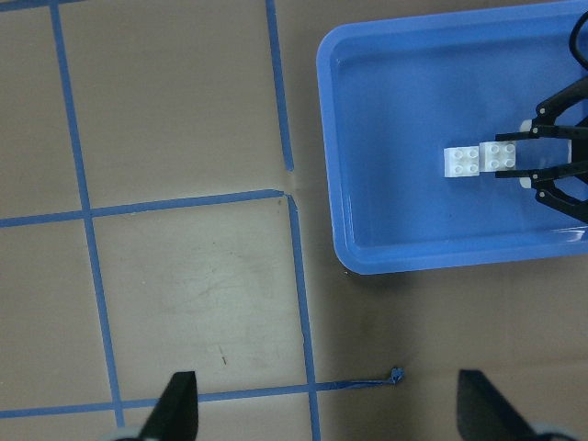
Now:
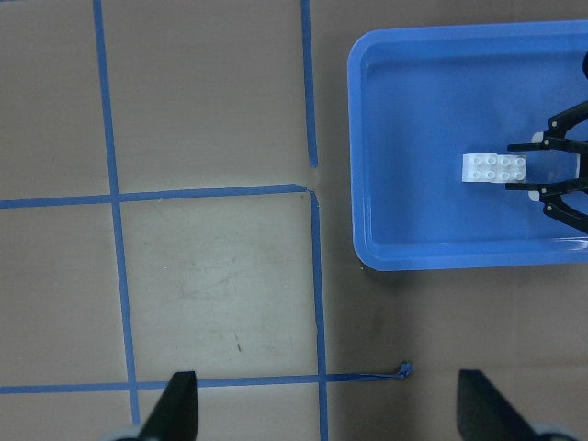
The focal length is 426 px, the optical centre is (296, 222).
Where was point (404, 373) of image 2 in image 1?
[396, 378]
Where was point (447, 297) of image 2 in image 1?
[437, 297]
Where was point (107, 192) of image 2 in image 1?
[79, 208]
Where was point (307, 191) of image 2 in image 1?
[284, 196]
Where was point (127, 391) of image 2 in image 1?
[112, 411]
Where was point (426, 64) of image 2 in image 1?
[401, 57]
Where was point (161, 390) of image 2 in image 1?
[147, 407]
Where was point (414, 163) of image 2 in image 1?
[394, 161]
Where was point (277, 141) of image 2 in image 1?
[251, 145]
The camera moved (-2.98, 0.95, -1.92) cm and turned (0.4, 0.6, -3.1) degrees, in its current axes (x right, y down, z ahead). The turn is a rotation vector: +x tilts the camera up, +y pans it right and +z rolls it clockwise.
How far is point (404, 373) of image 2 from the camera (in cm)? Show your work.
Match in image 1: (396, 378)
Lens distortion: small
With the camera's turn undone = (396, 378) rotated by (-0.4, -0.6, 3.1) degrees = (383, 386)
Parallax in x = 383 - 404 = -21 px
Pixels from centre = 383 - 296 = 87 px
Depth = (focal length * move right - pixels from centre * move ahead) / parallax = (426 * (-2.98) - 87 * (-1.92)) / (-21) = (-1269.48 - (-167.04)) / (-21) = -1102.44 / (-21) = 52.5 cm
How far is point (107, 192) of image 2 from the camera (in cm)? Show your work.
Match in image 1: (79, 208)
Lens distortion: small
With the camera's turn undone = (79, 208) rotated by (-0.4, -0.6, 3.1) degrees = (74, 199)
Parallax in x = 74 - 107 = -33 px
Pixels from centre = 74 - 296 = -222 px
Depth = (focal length * move right - pixels from centre * move ahead) / parallax = (426 * (-2.98) - (-222) * (-1.92)) / (-33) = (-1269.48 - 426.24) / (-33) = -1695.72 / (-33) = 51.4 cm
